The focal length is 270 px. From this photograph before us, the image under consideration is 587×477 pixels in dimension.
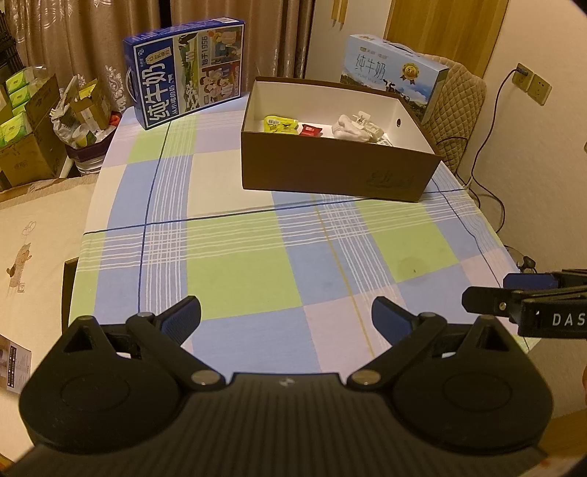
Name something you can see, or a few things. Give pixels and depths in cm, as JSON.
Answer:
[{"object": "table", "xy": [257, 264], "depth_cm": 38.7}]

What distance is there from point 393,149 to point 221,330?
36.8cm

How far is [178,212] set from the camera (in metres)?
0.430

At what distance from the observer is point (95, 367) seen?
53 millimetres

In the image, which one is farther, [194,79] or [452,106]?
[452,106]

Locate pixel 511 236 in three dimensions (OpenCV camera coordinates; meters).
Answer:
(0.863, 0.013, 0.789)

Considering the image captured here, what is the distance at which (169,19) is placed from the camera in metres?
1.058

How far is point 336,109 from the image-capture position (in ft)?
1.948

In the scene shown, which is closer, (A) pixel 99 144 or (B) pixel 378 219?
(B) pixel 378 219

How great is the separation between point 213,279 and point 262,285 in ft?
0.222

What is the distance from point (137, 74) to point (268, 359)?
59.0 centimetres

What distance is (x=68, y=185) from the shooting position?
31.38 inches

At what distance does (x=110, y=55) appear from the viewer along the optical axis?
108.8 centimetres

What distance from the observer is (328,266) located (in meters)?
0.397

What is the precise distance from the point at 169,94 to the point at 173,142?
12.6 cm

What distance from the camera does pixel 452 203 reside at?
513 millimetres

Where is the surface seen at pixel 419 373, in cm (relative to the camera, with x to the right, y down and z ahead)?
(3.4, 3.6, 5.7)

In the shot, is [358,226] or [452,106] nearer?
[358,226]
